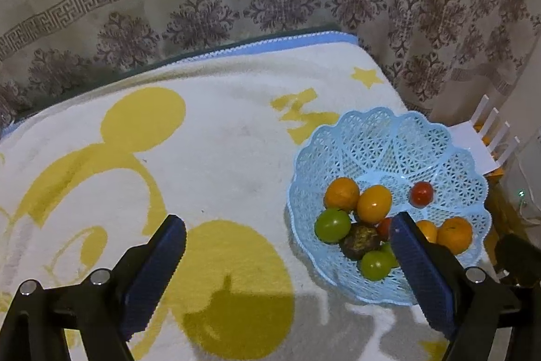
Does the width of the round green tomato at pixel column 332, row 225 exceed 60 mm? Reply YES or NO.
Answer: NO
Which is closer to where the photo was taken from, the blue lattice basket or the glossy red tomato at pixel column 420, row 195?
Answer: The glossy red tomato
